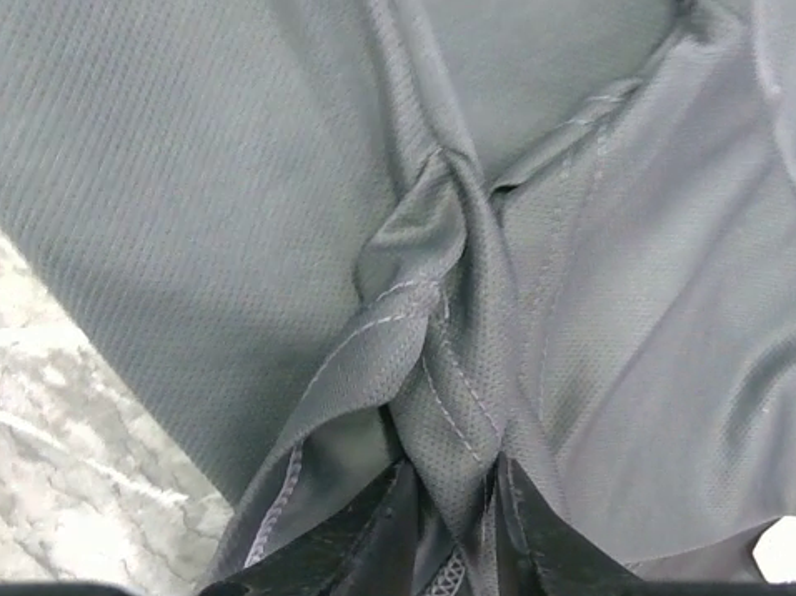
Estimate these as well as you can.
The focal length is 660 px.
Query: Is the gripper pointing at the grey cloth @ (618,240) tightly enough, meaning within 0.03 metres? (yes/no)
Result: no
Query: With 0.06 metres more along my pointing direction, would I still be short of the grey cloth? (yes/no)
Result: no
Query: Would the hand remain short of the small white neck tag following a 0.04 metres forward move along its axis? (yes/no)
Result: no
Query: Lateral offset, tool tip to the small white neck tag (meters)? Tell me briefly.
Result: Looks like 0.115 metres right.
